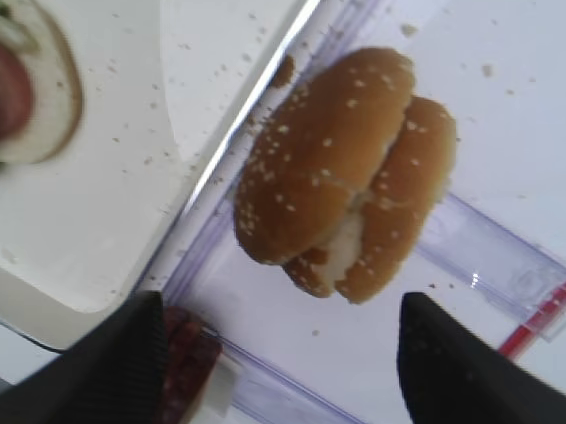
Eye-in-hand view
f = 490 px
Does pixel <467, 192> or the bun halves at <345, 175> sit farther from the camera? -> Pixel <467, 192> sits farther back.
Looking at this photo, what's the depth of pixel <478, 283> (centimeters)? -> Around 25.1 centimeters.
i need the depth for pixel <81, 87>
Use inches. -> I'd estimate 9.4 inches.
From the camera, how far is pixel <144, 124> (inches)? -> Roughly 9.5 inches from the viewpoint.
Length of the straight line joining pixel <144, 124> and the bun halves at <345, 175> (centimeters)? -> roughly 13.5 centimeters
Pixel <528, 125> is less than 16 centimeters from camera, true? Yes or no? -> No
